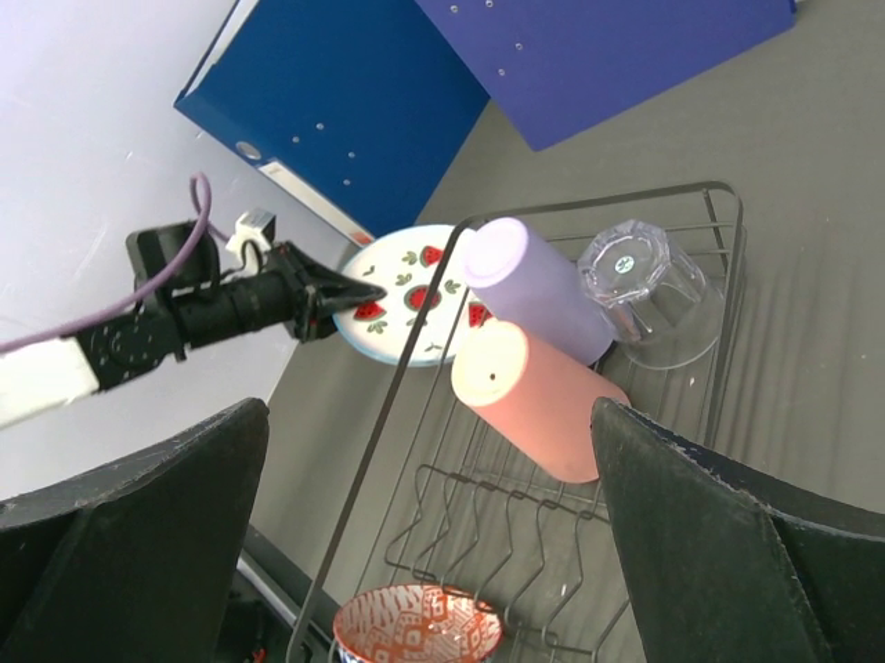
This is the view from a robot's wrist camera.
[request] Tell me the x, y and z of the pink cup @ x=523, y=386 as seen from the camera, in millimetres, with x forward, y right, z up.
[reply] (328, 49, -30)
